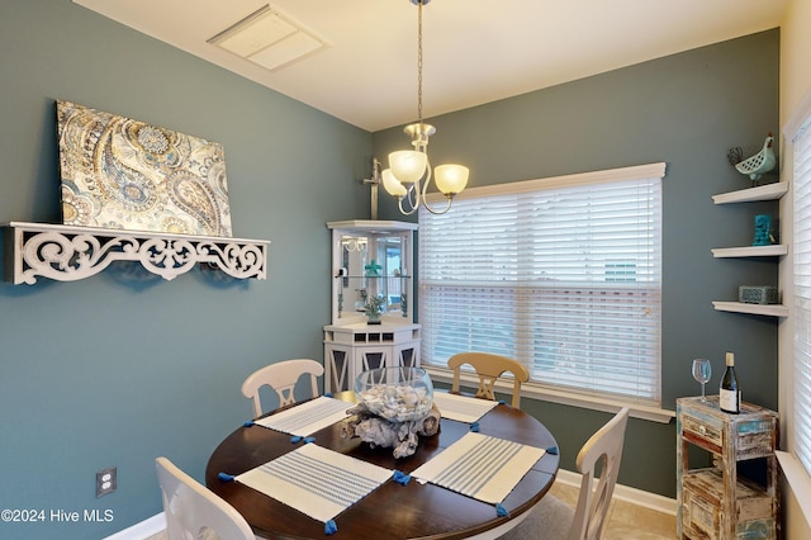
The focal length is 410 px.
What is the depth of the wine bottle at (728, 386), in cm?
198.1
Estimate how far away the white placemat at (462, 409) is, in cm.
198.6
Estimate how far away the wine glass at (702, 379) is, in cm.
208.2
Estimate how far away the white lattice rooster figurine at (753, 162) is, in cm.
206.8
